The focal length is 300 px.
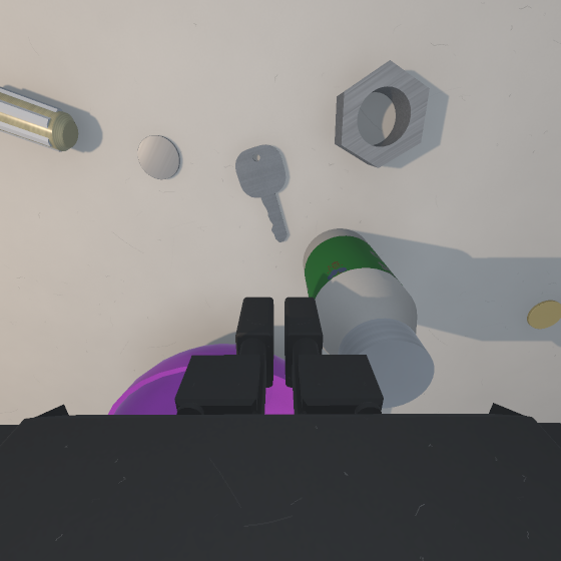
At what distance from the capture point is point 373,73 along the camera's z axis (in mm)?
133

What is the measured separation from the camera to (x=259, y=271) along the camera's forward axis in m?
0.197

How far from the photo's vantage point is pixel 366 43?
0.474 feet

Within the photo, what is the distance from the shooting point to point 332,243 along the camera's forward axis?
6.43 inches

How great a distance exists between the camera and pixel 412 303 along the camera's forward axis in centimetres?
12.2

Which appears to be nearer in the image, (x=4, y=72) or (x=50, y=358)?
(x=4, y=72)

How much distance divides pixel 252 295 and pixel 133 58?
0.142 metres

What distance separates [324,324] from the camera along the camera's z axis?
12.3 centimetres

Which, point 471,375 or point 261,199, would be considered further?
point 471,375

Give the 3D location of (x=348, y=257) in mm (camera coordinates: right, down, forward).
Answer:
(32, -11, 141)

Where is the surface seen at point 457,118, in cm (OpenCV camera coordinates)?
(9.4, -8.6, 15.9)

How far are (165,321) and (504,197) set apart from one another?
0.756 feet

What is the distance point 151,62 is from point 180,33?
0.020m

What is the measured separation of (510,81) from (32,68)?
0.784ft

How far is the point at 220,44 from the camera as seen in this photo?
145mm

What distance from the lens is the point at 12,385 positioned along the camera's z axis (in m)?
0.240

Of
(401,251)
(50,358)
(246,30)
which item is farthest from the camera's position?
(50,358)
